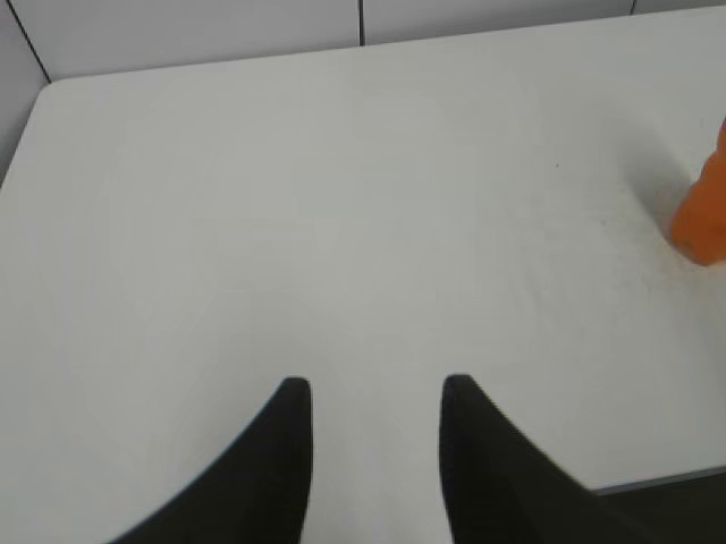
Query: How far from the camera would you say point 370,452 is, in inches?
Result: 14.2in
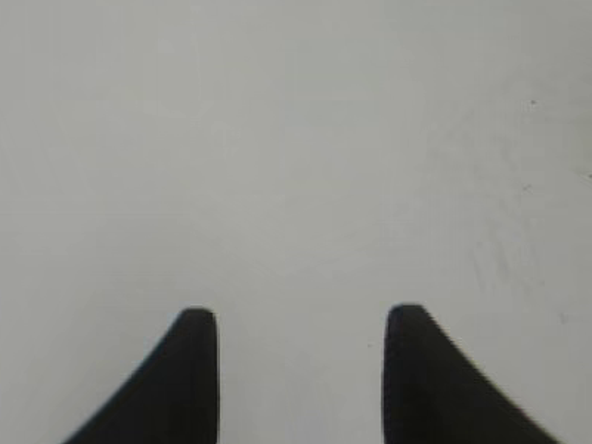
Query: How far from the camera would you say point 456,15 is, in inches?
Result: 24.7in
